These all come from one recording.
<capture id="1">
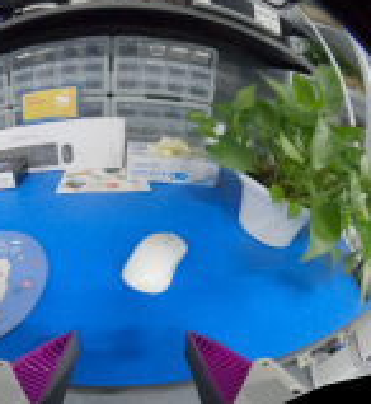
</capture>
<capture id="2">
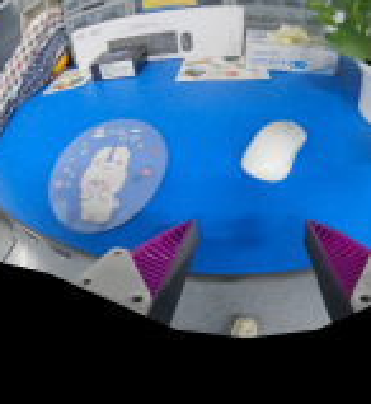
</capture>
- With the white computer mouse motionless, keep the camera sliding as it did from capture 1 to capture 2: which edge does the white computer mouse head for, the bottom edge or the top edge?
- the top edge
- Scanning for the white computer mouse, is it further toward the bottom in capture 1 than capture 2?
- yes
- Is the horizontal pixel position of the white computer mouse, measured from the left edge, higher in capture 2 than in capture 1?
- yes
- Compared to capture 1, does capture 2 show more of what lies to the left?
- yes
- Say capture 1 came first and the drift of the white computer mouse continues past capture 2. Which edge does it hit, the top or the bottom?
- the top
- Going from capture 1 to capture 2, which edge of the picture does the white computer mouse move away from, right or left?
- left
